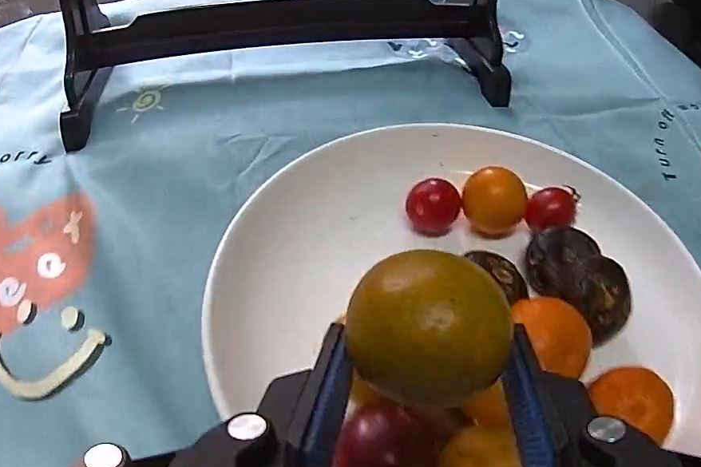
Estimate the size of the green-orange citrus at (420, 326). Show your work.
Physical span ~ 3.7 cm
Edges: (347, 307), (510, 351)
Span in pixels = sqrt((510 - 347)**2 + (351 - 307)**2) = 169 px
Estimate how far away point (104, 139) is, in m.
0.296
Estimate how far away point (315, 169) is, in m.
0.264
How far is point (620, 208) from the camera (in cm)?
28.6
